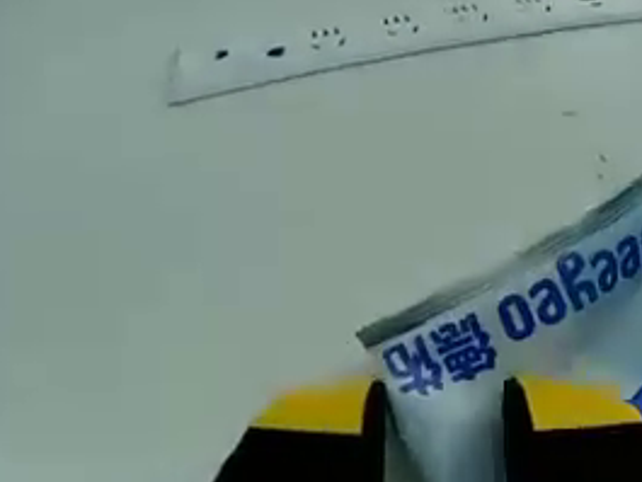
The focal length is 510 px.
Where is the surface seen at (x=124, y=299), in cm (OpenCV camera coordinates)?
(-7.4, 2.4, 18.1)

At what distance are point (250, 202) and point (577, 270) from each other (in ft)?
0.408

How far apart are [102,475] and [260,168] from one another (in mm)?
136

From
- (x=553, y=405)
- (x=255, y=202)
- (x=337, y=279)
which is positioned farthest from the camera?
(x=255, y=202)

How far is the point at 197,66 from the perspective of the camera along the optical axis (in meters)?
0.277

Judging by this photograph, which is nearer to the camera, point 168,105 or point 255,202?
point 255,202

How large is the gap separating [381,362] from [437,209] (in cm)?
8.2

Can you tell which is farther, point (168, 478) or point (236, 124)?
point (236, 124)

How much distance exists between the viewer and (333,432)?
0.315ft

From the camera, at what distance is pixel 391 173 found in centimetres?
19.7

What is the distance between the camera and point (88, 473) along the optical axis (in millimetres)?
140

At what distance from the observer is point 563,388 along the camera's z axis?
97 mm

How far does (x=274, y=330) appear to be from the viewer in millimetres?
162

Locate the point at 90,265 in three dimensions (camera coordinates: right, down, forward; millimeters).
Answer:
(-94, 13, 194)

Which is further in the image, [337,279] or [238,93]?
[238,93]

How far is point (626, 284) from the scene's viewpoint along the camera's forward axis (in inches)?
4.79

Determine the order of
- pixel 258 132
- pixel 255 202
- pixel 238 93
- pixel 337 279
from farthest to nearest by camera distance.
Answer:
pixel 238 93
pixel 258 132
pixel 255 202
pixel 337 279

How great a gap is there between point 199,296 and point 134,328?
0.027m

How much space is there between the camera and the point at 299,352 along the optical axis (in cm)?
15.6

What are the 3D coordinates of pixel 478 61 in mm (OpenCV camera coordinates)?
(78, -90, 238)

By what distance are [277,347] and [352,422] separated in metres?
0.063

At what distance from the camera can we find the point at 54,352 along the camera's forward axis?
0.170 m
